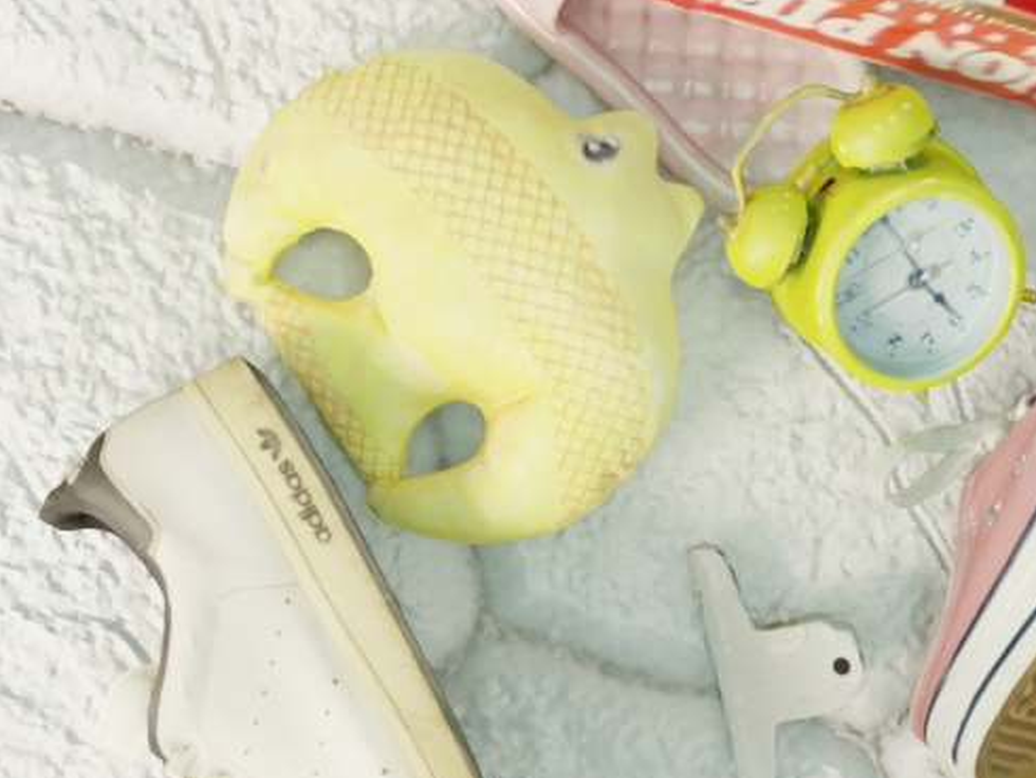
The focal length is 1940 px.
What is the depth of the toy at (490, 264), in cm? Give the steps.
Edges: (456, 49), (456, 542)
True size ≈ 16.5 cm
Apparent size = 542 − 49 = 493 px
Distance from the camera = focal length × true size / apparent size = 1940 × 16.5 / 493 = 64.9 cm
